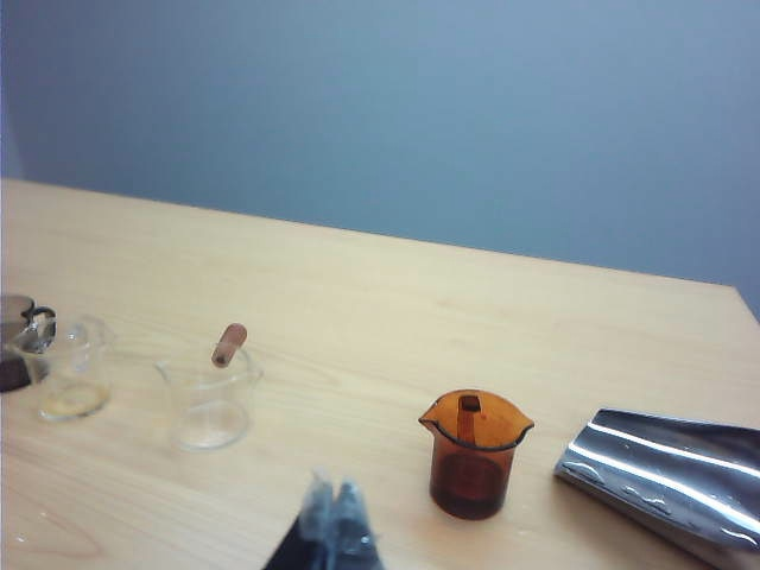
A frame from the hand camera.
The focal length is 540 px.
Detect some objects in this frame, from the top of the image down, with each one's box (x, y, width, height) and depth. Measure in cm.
1. clear glass mug: [8, 316, 107, 106]; 45.7 cm
2. clear glass cup: [156, 343, 106, 107]; 43.3 cm
3. shiny metal scoop: [555, 410, 205, 160]; 35.2 cm

